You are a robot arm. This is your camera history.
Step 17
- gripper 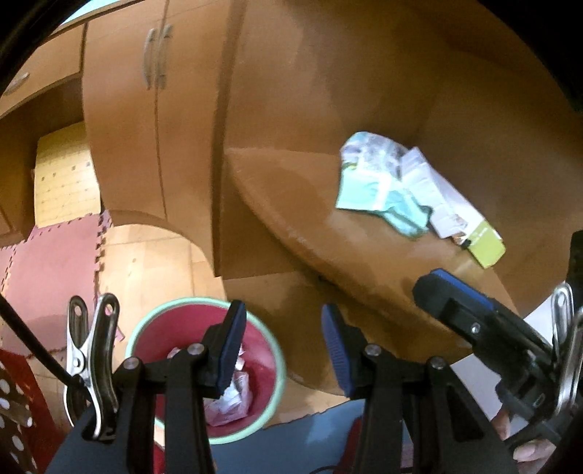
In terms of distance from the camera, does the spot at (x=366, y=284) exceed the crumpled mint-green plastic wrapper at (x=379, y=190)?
nope

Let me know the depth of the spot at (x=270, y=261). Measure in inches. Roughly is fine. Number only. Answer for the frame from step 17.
21

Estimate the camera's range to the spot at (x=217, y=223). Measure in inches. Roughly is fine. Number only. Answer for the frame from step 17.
16

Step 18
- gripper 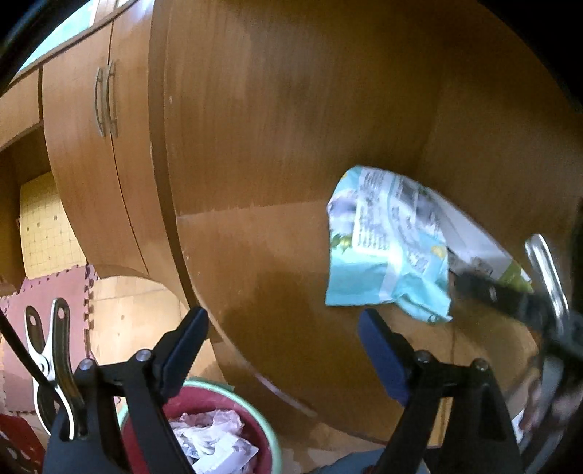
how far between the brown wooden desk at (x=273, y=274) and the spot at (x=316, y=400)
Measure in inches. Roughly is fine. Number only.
4

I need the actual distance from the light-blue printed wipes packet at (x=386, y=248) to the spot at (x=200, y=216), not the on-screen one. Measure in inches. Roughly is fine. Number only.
7

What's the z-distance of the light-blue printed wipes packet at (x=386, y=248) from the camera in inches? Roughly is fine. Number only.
6

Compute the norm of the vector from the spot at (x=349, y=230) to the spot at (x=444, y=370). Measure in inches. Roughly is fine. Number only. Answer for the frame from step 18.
5

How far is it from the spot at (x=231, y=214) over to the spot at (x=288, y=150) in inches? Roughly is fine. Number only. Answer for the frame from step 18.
4

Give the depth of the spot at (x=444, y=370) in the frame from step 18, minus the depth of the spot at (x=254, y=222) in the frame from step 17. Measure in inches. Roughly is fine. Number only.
-14

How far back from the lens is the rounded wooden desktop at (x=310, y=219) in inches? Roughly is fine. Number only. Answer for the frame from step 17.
9

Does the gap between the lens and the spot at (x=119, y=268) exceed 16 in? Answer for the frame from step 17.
yep

